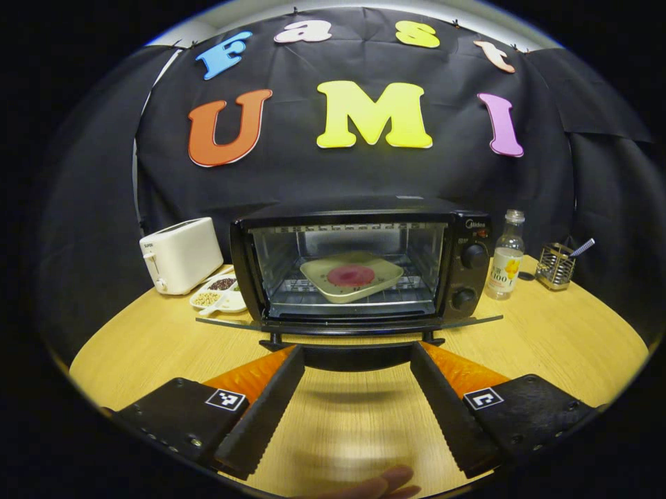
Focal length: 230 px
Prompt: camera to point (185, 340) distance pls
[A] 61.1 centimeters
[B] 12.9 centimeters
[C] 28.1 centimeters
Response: C

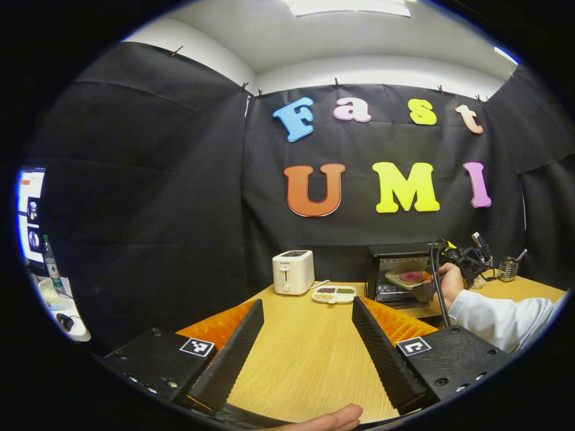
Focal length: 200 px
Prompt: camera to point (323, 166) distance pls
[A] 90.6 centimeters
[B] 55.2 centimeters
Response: A

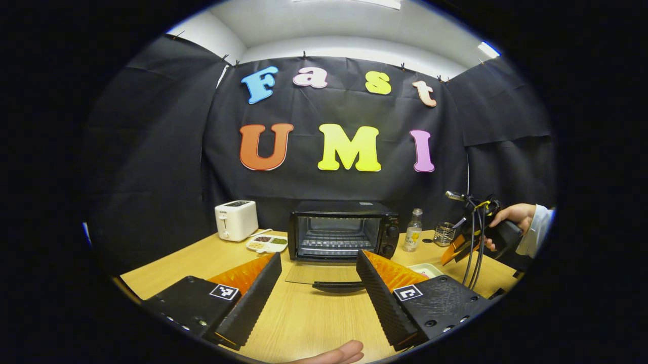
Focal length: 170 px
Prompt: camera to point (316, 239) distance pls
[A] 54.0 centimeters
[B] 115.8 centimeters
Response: A

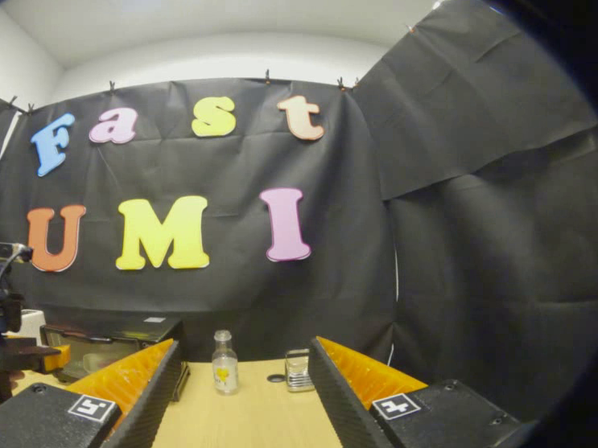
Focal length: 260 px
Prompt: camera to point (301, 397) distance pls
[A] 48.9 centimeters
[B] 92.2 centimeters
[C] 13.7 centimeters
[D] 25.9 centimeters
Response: A

